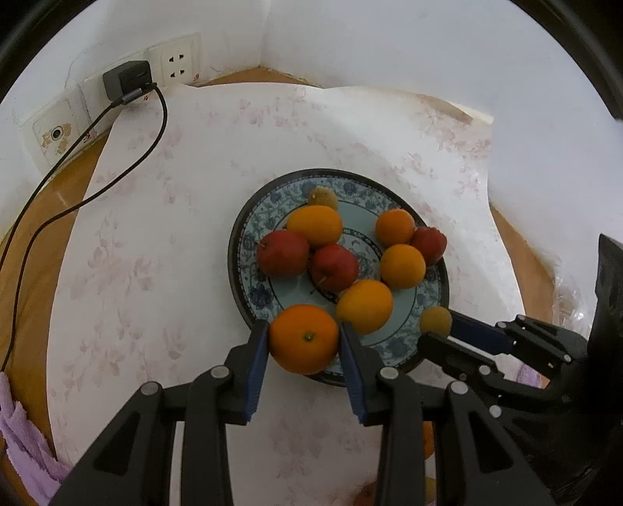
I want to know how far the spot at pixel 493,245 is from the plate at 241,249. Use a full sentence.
A straight line from the spot at pixel 493,245 to the plate at 241,249 would be 31.9 centimetres long.

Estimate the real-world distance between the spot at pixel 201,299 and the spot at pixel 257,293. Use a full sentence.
Between the spot at pixel 201,299 and the spot at pixel 257,293, the distance is 3.9 centimetres.

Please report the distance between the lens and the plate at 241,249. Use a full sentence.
The distance from the camera to the plate at 241,249 is 15.5 centimetres.

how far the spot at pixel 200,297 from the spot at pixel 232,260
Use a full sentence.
The spot at pixel 232,260 lies at a distance from the spot at pixel 200,297 of about 3.5 centimetres.

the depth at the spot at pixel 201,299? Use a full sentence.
Along the camera's viewing axis, the spot at pixel 201,299 is 14.9 centimetres out.

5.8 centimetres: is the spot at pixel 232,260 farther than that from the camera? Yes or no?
Yes.

